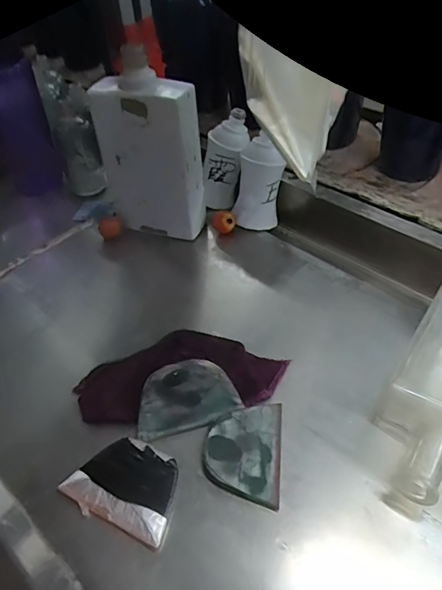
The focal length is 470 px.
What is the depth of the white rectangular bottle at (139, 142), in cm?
52.8
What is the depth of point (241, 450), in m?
0.36
